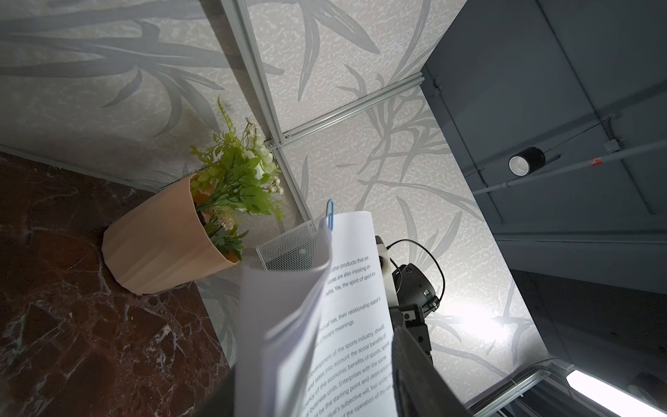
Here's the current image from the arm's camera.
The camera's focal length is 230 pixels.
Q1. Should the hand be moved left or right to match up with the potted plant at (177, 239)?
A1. Left.

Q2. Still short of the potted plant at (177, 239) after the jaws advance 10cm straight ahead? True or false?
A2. True

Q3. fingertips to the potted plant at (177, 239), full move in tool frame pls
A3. Left: 27.3cm, down: 14.5cm, forward: 28.1cm.

